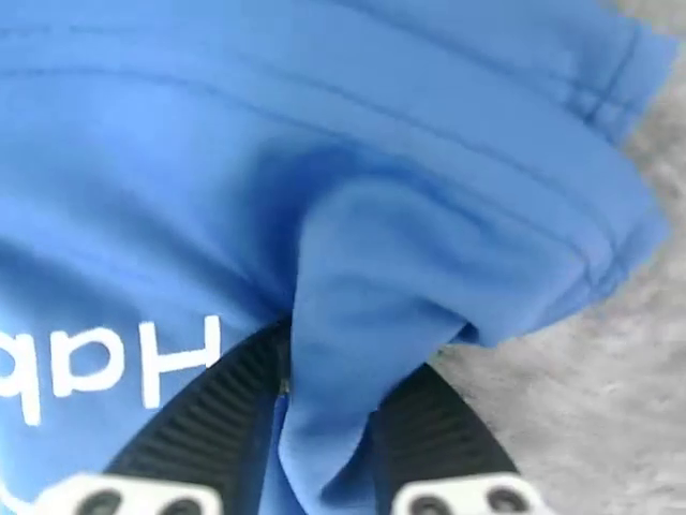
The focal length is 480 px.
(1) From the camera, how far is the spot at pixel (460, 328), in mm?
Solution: roughly 109 mm
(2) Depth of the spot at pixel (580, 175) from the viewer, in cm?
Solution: roughly 9.8 cm
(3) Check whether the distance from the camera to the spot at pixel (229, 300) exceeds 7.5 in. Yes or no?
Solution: no
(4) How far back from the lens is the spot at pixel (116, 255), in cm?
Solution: roughly 11.5 cm
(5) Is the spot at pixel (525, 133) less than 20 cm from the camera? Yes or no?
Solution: yes
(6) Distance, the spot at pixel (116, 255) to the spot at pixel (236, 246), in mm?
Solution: roughly 29 mm
